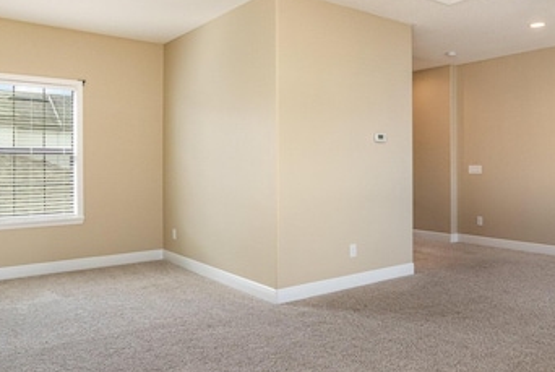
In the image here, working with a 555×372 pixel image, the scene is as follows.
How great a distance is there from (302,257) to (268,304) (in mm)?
496

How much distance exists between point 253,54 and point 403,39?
165 cm

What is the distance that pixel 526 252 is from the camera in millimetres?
6003

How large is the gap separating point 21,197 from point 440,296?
4481mm

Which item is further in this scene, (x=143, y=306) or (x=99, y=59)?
(x=99, y=59)

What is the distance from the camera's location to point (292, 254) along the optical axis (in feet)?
13.8

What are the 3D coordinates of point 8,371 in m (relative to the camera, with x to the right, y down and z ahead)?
(-1.52, 1.06, 3.02)

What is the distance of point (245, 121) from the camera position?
14.9 ft

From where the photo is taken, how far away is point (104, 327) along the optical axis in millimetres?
3741

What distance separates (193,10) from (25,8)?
1622 millimetres

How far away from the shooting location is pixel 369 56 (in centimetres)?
462

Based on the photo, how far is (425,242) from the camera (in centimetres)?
690

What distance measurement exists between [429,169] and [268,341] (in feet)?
15.7

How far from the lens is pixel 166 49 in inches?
242

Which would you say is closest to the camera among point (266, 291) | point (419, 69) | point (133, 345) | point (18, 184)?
point (133, 345)

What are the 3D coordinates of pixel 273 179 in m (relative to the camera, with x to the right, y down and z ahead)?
(-0.02, -0.06, 4.15)

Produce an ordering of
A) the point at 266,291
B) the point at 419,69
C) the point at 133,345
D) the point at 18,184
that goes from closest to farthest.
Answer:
the point at 133,345, the point at 266,291, the point at 18,184, the point at 419,69

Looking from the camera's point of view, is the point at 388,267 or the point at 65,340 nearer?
the point at 65,340

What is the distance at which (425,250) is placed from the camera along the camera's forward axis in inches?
246

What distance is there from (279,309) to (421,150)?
4.30m

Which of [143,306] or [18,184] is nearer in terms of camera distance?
[143,306]

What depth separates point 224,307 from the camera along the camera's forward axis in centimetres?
410

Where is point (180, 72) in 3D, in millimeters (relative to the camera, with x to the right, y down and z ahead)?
(-1102, -1341, 5768)
